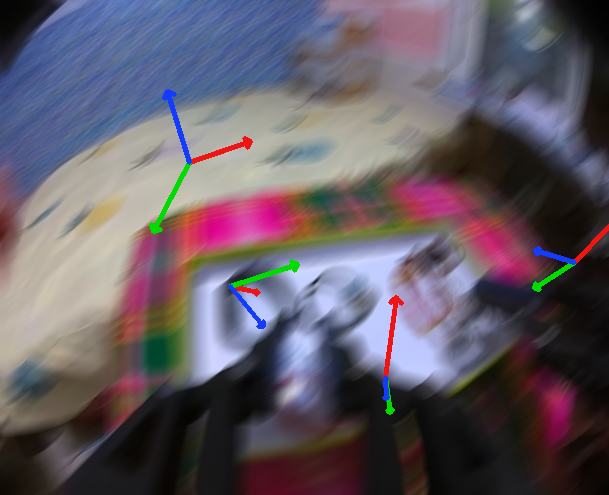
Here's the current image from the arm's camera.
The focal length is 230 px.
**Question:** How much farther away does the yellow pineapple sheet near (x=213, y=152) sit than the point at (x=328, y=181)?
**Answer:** 10.2 cm

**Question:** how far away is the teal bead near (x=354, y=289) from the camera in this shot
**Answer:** 18.5 cm

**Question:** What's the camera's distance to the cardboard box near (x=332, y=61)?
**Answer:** 88.9 cm

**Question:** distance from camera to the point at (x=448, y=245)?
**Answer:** 24.0 cm

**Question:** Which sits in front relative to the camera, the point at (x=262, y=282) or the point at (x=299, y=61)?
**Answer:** The point at (x=262, y=282)

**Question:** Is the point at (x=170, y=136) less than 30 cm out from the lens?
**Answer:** Nope

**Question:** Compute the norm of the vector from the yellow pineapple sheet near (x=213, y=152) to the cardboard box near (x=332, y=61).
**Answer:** 92.2 cm

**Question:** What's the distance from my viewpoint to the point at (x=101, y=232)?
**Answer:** 34.0 cm

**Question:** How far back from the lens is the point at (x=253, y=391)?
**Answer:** 7.0 cm

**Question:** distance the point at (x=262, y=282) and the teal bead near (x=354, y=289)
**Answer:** 7.4 cm

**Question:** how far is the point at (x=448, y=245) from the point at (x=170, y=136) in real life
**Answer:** 90.3 cm

